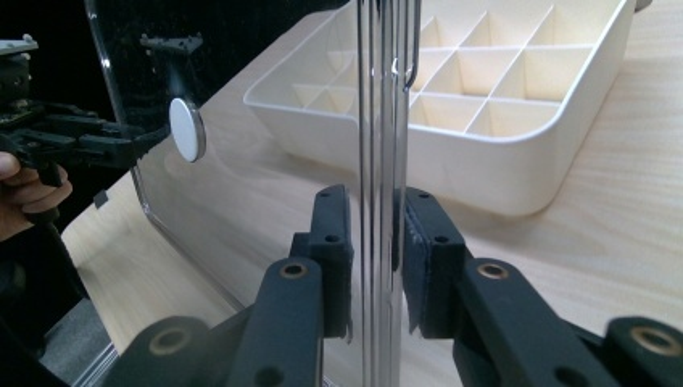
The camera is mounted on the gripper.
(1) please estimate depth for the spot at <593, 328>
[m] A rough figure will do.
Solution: About 0.17m.
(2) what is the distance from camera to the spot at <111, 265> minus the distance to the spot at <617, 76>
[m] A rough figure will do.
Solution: 0.13m behind.
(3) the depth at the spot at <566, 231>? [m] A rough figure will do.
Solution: That's 0.21m.
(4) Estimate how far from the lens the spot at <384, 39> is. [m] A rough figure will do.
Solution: About 0.07m.
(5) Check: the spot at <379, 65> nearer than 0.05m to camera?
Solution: no
